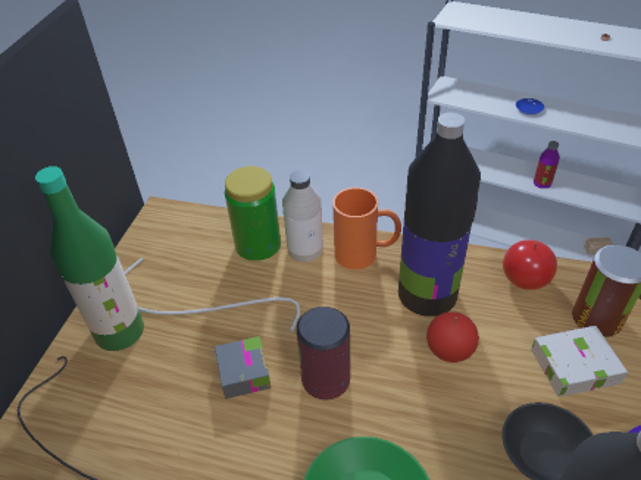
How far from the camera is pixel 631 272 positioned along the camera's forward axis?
78.8 centimetres

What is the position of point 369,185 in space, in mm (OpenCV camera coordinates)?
(195, -218, 2457)

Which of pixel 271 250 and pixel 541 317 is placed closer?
pixel 541 317

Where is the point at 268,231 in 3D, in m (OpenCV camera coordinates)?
(-0.082, -0.014, 0.948)

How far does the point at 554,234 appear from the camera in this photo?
7.275 ft

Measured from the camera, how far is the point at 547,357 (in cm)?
81.2

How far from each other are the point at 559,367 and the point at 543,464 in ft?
0.42

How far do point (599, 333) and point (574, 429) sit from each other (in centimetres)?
14.8

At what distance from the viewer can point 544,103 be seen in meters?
1.91

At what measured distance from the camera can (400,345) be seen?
866 mm

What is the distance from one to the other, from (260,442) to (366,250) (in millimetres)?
333

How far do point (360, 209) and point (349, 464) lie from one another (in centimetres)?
39.2

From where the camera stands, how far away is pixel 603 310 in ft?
2.71

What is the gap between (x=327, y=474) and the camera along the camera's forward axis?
72.6 centimetres

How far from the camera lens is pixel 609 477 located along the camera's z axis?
18.32 inches
